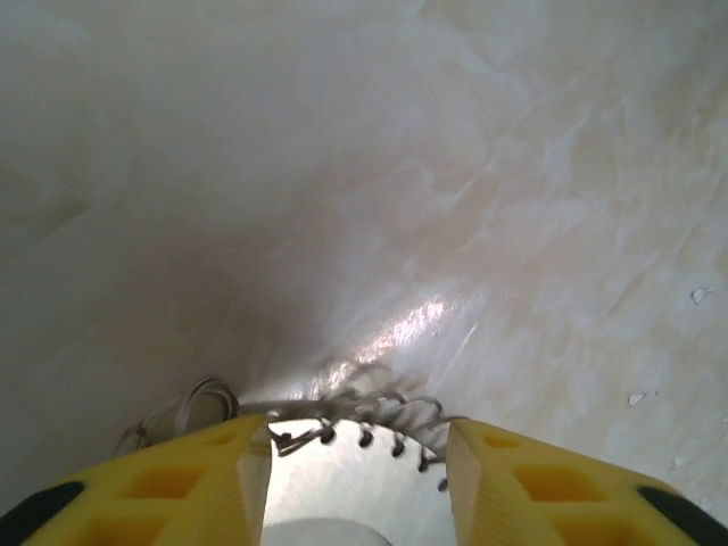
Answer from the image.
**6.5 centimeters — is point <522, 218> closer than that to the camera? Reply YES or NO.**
NO

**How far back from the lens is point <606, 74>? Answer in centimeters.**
13.9

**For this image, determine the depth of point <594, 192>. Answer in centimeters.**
14.6

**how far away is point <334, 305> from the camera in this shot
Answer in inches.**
4.4

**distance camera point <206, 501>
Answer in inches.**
2.4

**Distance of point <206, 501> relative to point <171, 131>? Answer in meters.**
0.069

